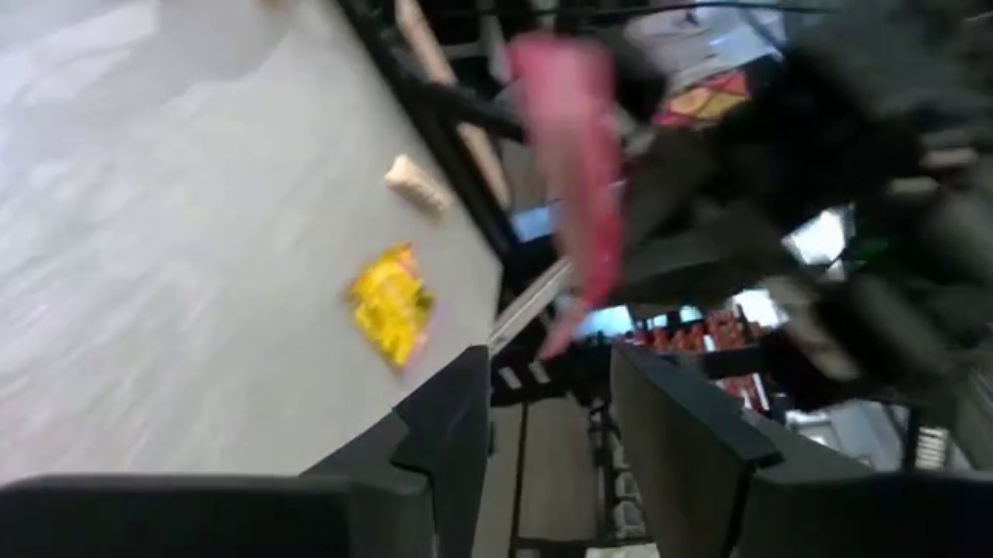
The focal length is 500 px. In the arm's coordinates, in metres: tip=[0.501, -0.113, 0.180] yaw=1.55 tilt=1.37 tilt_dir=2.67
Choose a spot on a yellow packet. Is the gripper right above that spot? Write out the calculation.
Yellow packet: at (391, 296)
Where the gripper would land: (51, 492)
Gap right in the image ≈ 0.124 m
Gap up in the image ≈ 0.176 m
Image right, in the arm's axes = (cos(yaw), sin(yaw)) = (cos(1.55), sin(1.55)) = (0.021, 1.000)
Image up, in the arm's axes = (-sin(yaw), cos(yaw)) = (-1.000, 0.021)
Move = gap right × image right + gap up × image up = 0.124 × (0.021, 1.000) + 0.176 × (-1.000, 0.021) = (-0.173, 0.128) m
Target = tip + move = (0.501, -0.113) + (-0.173, 0.128) = (0.328, 0.015) m
Length of the move = √((-0.173)² + 0.128²) = 0.215 m
Lined up (within 0.02 m)? 0.215 ≥ 0.02, so no
